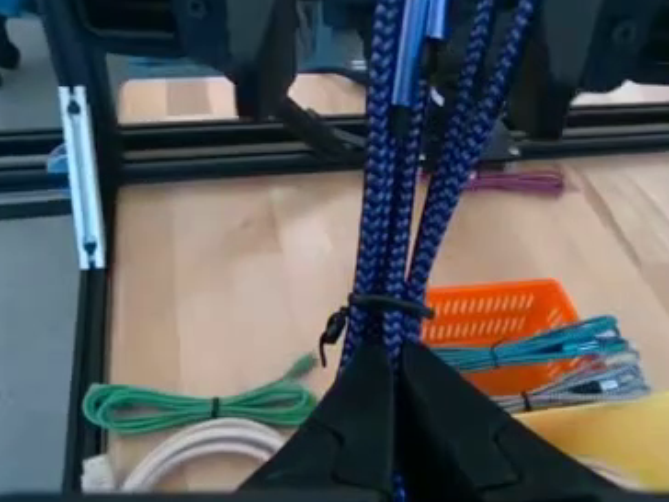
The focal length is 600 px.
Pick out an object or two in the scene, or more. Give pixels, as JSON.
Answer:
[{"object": "bundled strands", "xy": [386, 315]}, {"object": "blue-purple braided cable", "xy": [445, 190]}]

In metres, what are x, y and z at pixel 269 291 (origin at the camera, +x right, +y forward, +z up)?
(-0.055, 0.507, -0.034)

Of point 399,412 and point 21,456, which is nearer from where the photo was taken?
point 399,412

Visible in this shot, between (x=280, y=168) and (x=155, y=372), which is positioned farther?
(x=280, y=168)

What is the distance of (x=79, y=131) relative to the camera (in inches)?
19.75

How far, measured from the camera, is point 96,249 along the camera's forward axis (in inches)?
19.92

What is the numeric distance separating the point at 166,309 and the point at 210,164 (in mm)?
173

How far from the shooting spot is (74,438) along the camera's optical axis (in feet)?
1.312

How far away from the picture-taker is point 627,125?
720 mm

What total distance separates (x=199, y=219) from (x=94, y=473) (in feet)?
0.833

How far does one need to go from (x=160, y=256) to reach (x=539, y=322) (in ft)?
1.057

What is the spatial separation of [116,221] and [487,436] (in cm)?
53.0

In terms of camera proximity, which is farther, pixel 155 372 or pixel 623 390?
pixel 155 372

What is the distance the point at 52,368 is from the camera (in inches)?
53.21

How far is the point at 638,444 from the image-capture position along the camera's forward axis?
404mm

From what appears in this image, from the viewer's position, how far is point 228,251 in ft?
1.757

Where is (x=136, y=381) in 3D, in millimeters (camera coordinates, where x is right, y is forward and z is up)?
(-146, 439, -96)

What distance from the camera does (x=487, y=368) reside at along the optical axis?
16.52 inches
